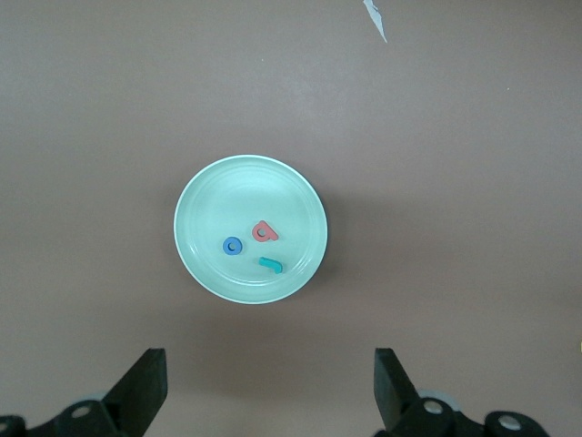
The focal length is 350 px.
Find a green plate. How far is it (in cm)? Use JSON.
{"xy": [243, 190], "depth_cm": 46.5}
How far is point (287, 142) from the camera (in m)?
0.45
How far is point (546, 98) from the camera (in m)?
0.43
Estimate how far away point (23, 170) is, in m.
0.48
